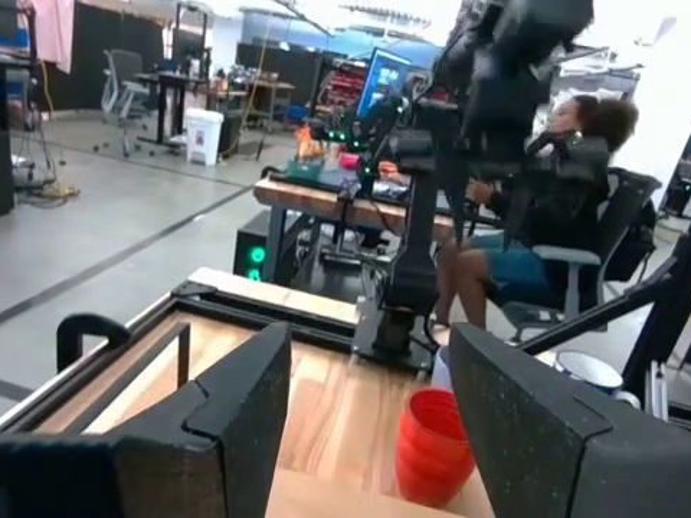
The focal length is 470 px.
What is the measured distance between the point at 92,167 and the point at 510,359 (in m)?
5.825

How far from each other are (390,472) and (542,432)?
509mm

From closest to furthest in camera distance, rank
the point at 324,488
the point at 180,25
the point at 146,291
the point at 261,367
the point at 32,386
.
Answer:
the point at 261,367 → the point at 324,488 → the point at 32,386 → the point at 146,291 → the point at 180,25

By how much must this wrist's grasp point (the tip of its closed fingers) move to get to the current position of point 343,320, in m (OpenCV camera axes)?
(-0.012, 0.092, 0.744)

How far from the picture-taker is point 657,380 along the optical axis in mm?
654

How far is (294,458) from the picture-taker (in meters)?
0.524

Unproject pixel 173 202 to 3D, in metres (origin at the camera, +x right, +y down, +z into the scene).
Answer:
(-1.690, -0.557, 4.527)

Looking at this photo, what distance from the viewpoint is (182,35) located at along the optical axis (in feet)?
17.796

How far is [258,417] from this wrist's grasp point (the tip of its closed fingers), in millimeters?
42

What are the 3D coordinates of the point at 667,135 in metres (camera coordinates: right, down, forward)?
(2.787, -1.067, 4.084)

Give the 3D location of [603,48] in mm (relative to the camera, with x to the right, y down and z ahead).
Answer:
(2245, -1836, 4094)

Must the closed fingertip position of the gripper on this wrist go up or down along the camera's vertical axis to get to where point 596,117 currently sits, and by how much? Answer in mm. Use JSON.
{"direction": "up", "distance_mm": 578}

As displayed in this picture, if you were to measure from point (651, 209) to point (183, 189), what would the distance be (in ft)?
14.292

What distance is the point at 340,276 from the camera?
299.8 centimetres

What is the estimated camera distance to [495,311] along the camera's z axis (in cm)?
222.4

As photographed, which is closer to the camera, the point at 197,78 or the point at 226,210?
the point at 226,210

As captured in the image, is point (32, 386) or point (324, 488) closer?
point (324, 488)

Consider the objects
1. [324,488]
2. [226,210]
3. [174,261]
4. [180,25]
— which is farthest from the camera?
[180,25]

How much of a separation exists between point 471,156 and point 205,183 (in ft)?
16.726

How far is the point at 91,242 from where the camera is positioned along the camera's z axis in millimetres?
3293

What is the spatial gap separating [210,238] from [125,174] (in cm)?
200.7

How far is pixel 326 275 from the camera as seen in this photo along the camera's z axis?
9.801 feet

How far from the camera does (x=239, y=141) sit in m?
5.941

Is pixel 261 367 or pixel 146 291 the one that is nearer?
pixel 261 367

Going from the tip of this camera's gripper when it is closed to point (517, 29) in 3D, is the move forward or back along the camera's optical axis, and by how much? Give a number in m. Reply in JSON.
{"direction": "forward", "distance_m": 0.277}

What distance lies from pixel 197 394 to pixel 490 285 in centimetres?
202.5

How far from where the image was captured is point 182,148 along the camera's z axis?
20.440ft
